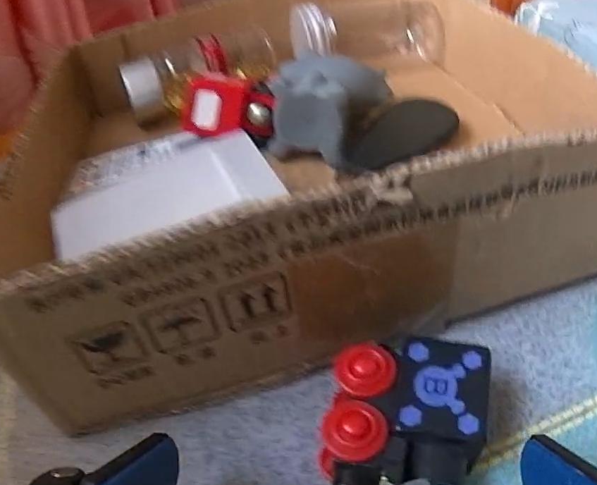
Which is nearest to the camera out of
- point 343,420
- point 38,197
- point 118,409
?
point 343,420

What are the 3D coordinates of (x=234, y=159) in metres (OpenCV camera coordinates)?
(-0.024, -0.031, 0.192)

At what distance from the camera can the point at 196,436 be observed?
6.79 inches

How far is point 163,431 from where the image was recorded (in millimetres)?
174

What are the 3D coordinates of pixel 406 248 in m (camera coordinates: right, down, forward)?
(0.033, 0.002, 0.159)

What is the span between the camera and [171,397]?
0.174 meters

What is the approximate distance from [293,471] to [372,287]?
6.6 centimetres

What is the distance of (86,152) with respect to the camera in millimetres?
305

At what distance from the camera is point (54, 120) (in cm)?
25.5

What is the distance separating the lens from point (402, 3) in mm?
345

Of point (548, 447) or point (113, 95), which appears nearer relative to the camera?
point (548, 447)

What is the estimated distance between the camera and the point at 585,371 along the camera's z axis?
0.575ft

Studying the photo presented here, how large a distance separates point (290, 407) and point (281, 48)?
0.836ft

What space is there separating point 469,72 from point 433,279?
0.628 feet

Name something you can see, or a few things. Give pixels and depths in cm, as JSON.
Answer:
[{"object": "white flat box", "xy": [173, 192], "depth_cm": 18.3}, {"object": "shallow brown cardboard box", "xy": [427, 235], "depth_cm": 15.8}, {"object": "small red block", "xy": [209, 112], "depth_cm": 25.2}]

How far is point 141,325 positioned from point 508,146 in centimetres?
11.9

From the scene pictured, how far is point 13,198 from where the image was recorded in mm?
183

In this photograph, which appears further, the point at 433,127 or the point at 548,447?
the point at 433,127
